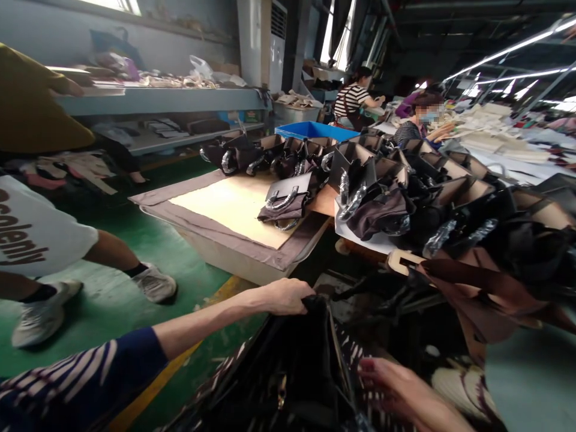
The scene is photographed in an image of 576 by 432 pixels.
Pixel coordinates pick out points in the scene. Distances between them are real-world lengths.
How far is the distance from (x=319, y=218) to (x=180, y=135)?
2.107 m

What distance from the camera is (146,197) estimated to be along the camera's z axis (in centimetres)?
67.6

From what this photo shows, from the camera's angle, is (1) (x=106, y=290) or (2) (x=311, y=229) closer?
(2) (x=311, y=229)

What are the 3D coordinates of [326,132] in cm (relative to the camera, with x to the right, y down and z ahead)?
(33.6, -96.5, 153.7)

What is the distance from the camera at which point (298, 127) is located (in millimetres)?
1421

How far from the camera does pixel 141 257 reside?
3.964ft

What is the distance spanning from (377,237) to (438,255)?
0.138 metres

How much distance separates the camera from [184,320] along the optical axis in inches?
9.49

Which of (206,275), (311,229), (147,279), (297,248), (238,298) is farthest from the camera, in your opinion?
(206,275)

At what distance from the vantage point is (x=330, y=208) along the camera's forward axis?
0.549 meters

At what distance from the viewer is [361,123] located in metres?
2.078

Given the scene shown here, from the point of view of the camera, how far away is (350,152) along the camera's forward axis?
22.76 inches

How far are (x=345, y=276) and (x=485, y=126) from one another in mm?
2539

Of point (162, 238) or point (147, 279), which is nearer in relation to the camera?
point (147, 279)

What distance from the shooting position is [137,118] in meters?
1.858

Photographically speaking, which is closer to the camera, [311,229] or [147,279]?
[311,229]

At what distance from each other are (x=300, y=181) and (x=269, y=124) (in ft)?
8.717

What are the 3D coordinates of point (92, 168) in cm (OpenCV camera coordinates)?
(-106.0, -35.3, 110.4)

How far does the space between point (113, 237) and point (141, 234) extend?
0.716 meters

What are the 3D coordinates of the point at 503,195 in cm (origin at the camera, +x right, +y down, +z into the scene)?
(52.5, -6.5, 40.1)

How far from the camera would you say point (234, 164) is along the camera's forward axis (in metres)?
0.807

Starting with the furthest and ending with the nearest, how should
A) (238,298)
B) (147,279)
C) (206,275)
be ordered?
(206,275), (147,279), (238,298)

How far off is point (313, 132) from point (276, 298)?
1.682 metres
